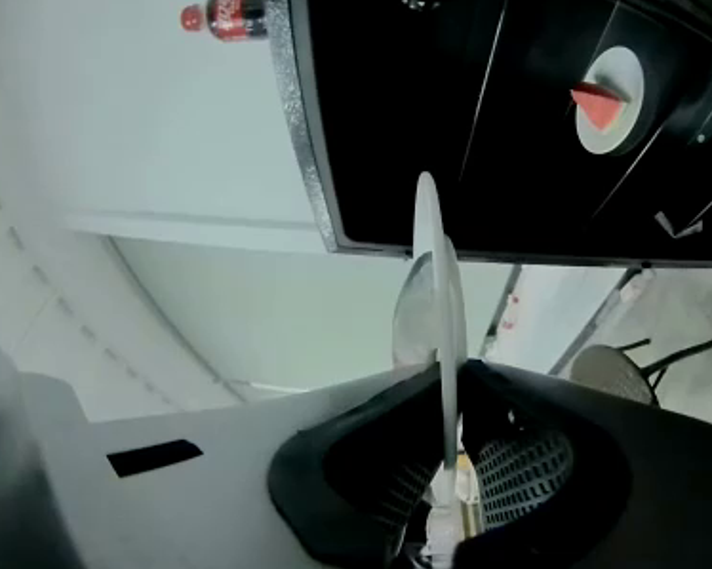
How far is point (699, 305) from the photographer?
1.613 feet

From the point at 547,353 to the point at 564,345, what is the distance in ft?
0.325

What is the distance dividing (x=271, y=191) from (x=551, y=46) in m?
0.739

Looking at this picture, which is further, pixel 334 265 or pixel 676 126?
pixel 334 265

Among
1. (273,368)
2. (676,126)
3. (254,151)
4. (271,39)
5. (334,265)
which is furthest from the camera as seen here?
(273,368)

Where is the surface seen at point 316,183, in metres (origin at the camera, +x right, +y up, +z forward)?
(-0.043, 0.100, 0.289)

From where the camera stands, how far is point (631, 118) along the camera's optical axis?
0.189 metres

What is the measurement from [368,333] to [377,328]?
0.279 feet

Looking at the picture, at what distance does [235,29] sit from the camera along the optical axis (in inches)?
8.83

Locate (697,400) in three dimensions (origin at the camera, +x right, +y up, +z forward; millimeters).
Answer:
(978, -449, 479)

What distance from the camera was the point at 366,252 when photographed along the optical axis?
0.395 m

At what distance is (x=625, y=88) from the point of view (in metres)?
0.186

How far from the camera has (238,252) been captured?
1.268 meters

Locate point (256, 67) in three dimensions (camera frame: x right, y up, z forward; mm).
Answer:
(-242, 431, 520)

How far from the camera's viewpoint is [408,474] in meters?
0.091

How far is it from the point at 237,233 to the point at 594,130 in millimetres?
953

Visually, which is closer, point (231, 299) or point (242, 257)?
point (242, 257)

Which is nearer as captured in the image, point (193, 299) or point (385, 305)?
point (385, 305)

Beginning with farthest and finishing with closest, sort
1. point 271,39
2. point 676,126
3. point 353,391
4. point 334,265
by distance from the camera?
point 334,265
point 676,126
point 271,39
point 353,391

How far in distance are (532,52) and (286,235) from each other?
0.778 m

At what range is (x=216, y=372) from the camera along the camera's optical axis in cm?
253.7

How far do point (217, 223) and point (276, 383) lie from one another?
1.824 meters

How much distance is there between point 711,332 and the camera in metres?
0.446
